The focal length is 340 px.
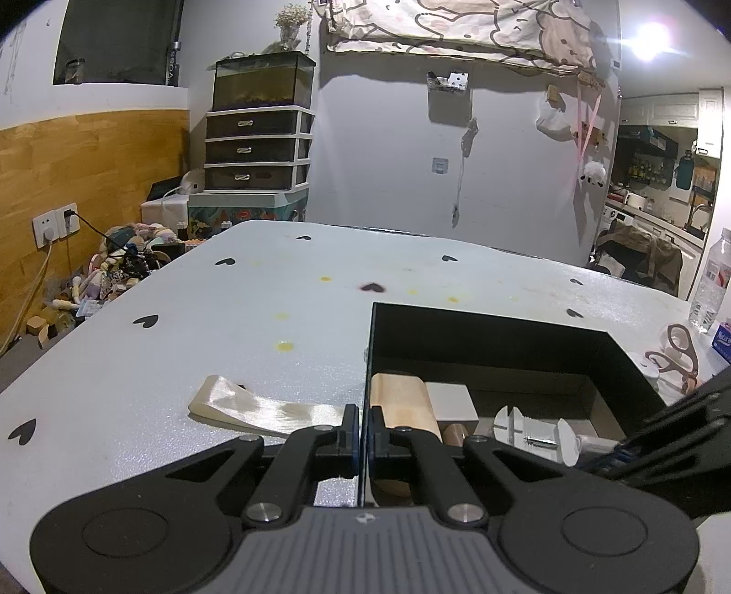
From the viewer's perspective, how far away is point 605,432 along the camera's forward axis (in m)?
0.21

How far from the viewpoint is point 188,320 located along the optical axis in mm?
309

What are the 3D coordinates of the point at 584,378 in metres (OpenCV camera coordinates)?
(0.187, 0.038, 0.246)

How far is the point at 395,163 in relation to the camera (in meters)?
1.09

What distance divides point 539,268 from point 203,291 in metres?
0.55

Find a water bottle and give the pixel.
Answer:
[713, 283]

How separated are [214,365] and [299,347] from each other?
7.4cm

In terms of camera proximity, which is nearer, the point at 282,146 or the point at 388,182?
the point at 282,146

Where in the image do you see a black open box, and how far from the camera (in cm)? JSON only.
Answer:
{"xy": [503, 338], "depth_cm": 23.3}

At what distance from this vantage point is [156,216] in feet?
3.11

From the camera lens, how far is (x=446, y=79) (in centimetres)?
86.8

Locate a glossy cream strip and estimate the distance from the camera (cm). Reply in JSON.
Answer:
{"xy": [261, 409], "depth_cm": 21.4}

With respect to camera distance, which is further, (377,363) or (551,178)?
(551,178)

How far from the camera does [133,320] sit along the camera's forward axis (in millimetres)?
298

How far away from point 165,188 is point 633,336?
1.38 meters

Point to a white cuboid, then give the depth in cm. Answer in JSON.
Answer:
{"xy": [452, 402], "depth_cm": 21.4}

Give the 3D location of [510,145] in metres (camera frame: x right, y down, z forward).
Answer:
(0.504, -0.651, 0.973)

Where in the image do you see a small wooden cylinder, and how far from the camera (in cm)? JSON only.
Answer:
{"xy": [455, 434], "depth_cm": 19.3}

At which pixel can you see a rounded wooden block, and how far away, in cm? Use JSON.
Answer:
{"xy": [402, 398], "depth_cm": 20.9}

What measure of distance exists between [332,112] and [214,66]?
480 mm

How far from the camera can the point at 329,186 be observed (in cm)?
116.2

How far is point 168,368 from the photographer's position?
24.0 centimetres

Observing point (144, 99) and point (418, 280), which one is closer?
point (418, 280)
